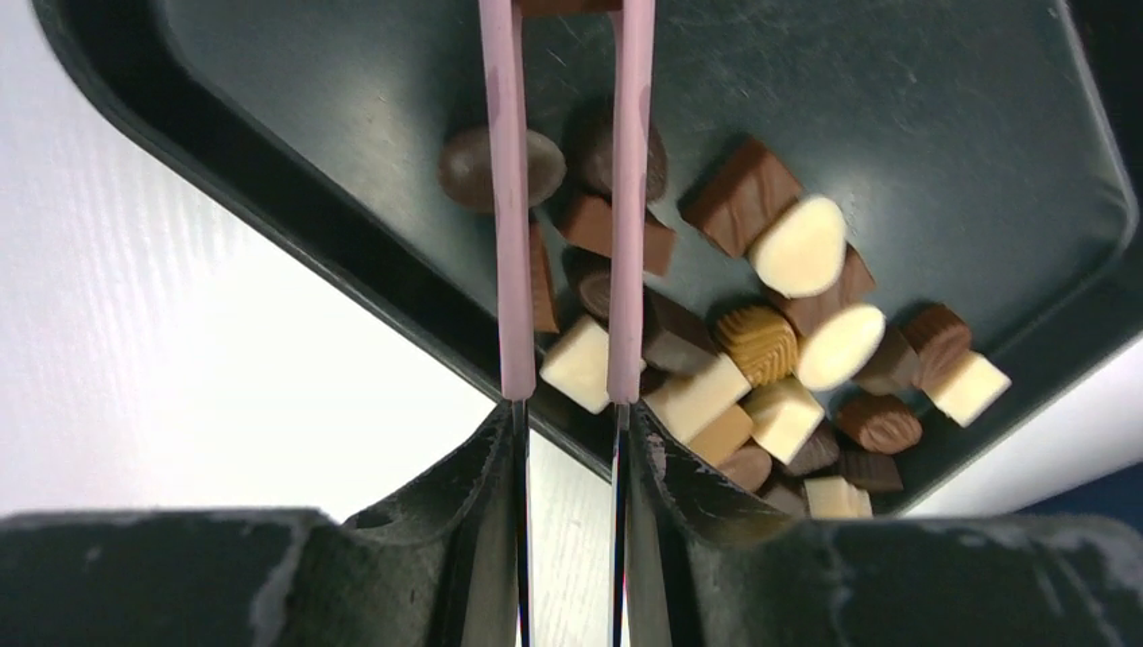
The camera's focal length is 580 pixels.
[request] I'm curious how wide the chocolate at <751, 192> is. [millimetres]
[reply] approximately 33 mm
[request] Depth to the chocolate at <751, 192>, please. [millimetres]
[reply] approximately 187 mm
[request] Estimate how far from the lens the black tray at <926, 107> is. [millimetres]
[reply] approximately 201 mm
